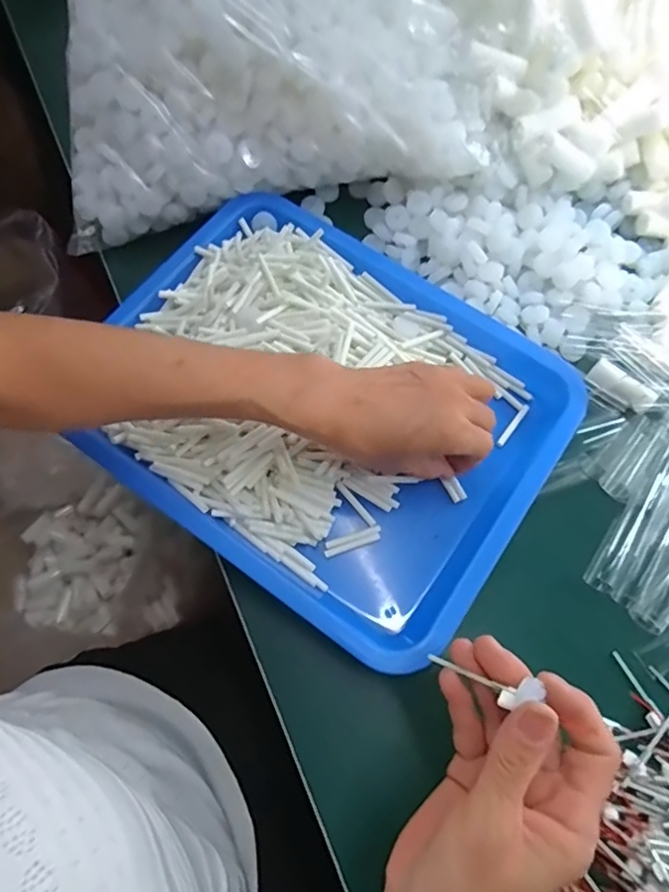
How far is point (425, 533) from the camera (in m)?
0.407
